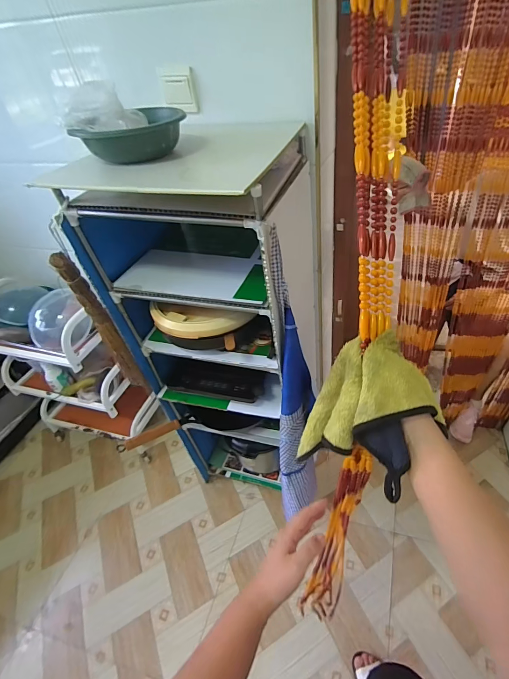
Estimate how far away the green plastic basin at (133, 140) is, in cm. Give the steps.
Opposite edges: (84, 144), (186, 115)
Physical size ~ 21.4 cm
Size in the image = sqrt((186 - 84)**2 + (144 - 115)**2) = 106 px
Focal length ~ 330 px
Distance from the camera = focal length * physical size / size in the image = 330 * 21.4 / 106 = 66.6 cm
